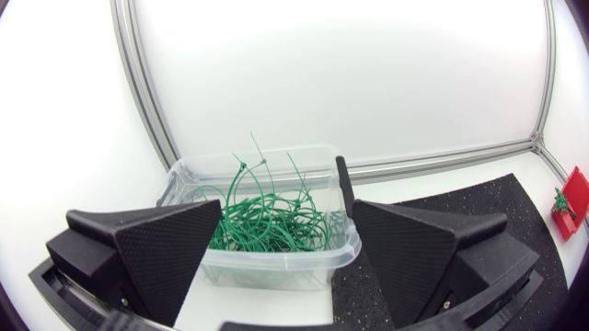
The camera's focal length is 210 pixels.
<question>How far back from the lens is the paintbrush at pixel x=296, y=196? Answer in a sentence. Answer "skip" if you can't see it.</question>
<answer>skip</answer>
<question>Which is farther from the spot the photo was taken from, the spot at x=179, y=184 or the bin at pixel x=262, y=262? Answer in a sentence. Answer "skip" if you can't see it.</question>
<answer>That would be the spot at x=179, y=184.</answer>
